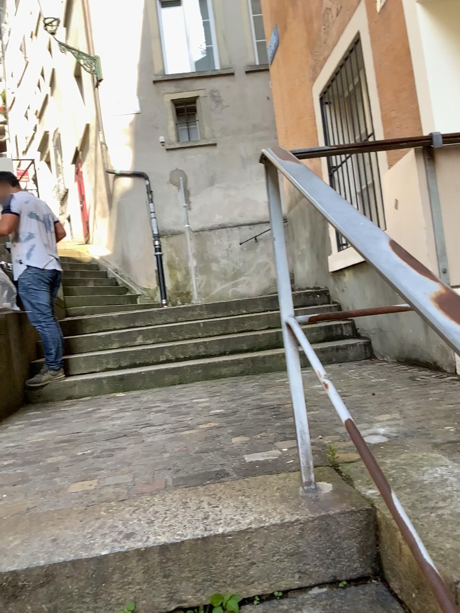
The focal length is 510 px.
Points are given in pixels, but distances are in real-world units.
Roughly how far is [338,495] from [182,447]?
0.79 m

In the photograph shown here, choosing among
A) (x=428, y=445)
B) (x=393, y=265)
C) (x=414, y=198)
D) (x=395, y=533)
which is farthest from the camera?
(x=428, y=445)

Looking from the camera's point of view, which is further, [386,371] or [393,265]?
[386,371]

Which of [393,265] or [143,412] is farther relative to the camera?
[143,412]

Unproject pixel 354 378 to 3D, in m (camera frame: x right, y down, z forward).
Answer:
(0.72, 0.43, 2.97)

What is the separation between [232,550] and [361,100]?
11.2 feet

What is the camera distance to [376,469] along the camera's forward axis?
83 cm

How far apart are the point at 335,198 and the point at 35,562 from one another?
1.00 m

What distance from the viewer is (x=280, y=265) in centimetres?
138

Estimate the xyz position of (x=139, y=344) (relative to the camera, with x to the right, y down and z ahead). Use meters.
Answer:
(-0.80, 0.35, 4.42)

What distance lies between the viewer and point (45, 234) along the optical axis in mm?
3861

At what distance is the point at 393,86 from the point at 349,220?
276cm

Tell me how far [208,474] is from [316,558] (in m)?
0.45

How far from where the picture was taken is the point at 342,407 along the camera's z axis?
4.70 feet

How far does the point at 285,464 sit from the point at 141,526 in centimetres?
51

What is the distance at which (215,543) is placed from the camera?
116cm

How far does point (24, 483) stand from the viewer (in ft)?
5.63

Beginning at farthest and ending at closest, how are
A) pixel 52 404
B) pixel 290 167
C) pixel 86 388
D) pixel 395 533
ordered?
1. pixel 86 388
2. pixel 52 404
3. pixel 290 167
4. pixel 395 533

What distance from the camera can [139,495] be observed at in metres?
1.44

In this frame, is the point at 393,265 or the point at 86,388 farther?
the point at 86,388

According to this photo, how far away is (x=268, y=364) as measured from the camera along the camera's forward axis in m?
3.99

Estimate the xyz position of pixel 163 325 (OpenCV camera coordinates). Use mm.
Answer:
(-629, 194, 4723)

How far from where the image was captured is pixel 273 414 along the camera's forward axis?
234 centimetres
